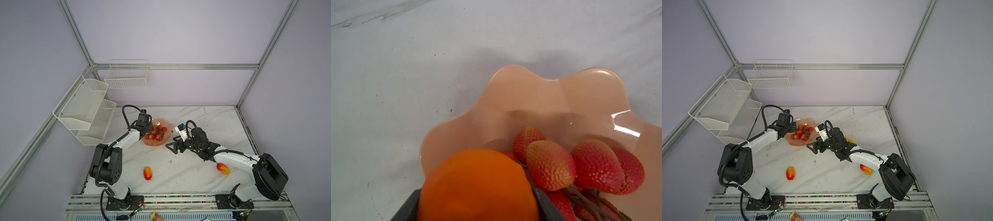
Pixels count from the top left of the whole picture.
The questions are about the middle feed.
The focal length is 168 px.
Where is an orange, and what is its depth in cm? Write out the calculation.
Position in the image: (477, 203)
Opposite edges: (419, 202), (536, 202)
Apparent span = 536 - 419 = 117 px
Real span: about 5.5 cm
Distance from the camera = focal length * real span / apparent span = 168 * 5.5 / 117 = 7.9 cm
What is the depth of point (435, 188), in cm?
7.8
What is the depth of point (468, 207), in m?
0.072
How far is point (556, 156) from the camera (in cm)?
12.7
